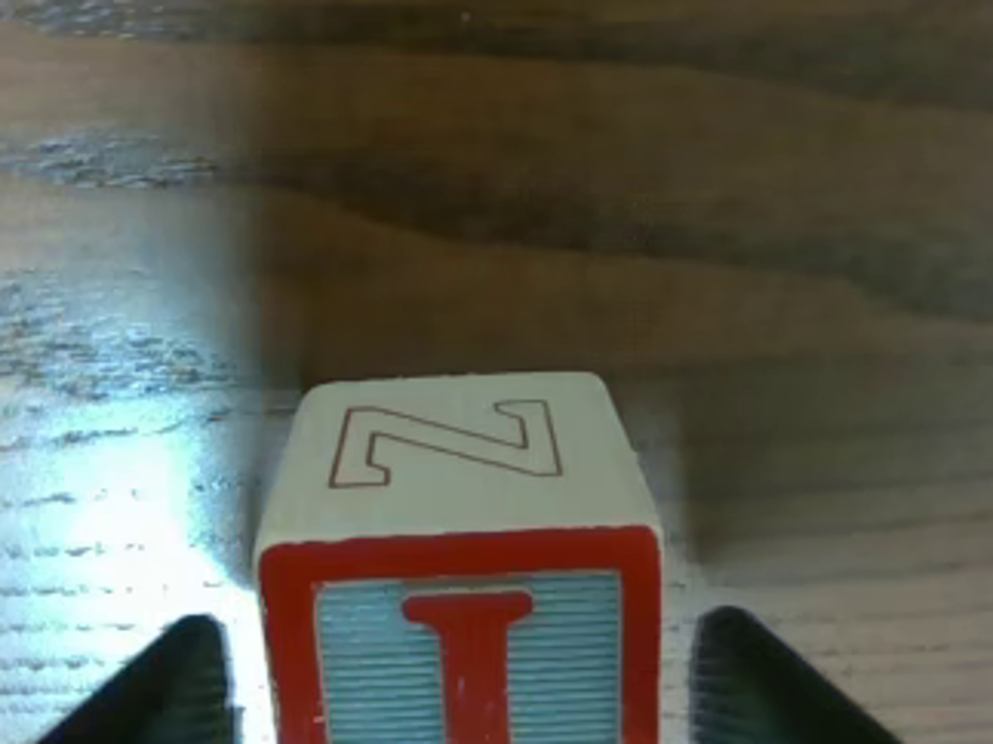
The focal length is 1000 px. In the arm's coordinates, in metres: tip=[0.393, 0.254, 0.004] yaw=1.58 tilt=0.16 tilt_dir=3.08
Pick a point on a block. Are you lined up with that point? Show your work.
Block: at (462, 539)
Spot straight below the gripper: (446, 690)
Offset right in the picture ~ 0.000 m
Offset up in the picture ~ 0.024 m
Picture right, in the arm's axes = (cos(yaw), sin(yaw)) = (cos(1.58), sin(1.58)) = (-0.009, 1.000)
Picture up, in the arm's axes = (-sin(yaw), cos(yaw)) = (-1.000, -0.009)
Move = offset right * picture right + offset up * picture up = 0.000 * (-0.009, 1.000) + 0.024 * (-1.000, -0.009) = (-0.024, 0.000) m
Target = tip + move = (0.393, 0.254) + (-0.024, 0.000) = (0.369, 0.254) m
Distance to move = sqrt((-0.024)**2 + 0.000**2) = 0.024 m
Lined up (within 0.02 m)? 0.024 >= 0.02, so no
